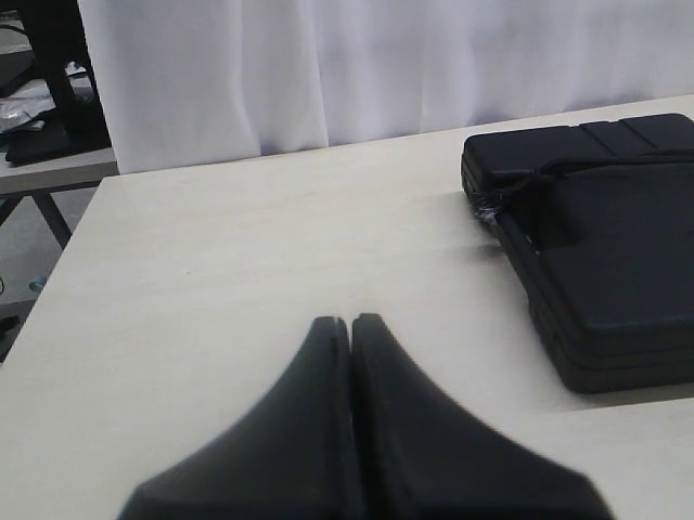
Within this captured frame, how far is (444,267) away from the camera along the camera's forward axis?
449 millimetres

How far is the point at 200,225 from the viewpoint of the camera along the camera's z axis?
21.62 inches

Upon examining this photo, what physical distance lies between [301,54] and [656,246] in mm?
425

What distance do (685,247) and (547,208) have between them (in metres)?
0.101

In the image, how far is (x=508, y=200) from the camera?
437 millimetres

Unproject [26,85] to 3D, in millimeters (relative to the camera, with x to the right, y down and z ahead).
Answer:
(-621, -295, 1052)

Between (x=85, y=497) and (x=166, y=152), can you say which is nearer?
(x=85, y=497)

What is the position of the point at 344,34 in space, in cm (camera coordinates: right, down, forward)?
(-0.1, -23.6, 62.5)

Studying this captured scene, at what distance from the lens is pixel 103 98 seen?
0.613 m

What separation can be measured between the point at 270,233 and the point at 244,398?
20.4 centimetres

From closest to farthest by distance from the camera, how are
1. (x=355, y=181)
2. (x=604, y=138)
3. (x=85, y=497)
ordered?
(x=85, y=497) → (x=604, y=138) → (x=355, y=181)

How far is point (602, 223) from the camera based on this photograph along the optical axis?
0.379 meters

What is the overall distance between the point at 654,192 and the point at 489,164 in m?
0.127

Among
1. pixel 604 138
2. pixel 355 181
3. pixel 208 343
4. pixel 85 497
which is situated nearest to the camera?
pixel 85 497

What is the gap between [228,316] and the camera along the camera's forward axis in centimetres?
42.2

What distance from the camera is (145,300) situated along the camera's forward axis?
450mm

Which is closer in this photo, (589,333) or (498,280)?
(589,333)

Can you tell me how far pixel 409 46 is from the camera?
64.5cm

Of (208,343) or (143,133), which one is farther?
(143,133)

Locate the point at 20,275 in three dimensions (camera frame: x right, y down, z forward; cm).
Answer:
(-93.3, 11.4, 155.0)

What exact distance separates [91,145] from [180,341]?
44.8 cm

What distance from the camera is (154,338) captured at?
0.410 meters

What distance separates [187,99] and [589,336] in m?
0.508
